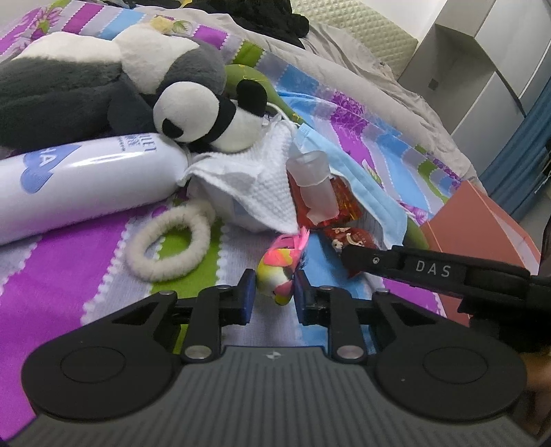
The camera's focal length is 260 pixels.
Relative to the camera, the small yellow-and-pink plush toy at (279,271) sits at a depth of 148 mm.
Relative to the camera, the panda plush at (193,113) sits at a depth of 189 mm.
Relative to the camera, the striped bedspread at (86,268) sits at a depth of 139 mm.
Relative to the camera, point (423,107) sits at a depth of 995 mm.
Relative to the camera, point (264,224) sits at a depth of 190 mm.
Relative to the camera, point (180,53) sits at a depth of 208 mm.
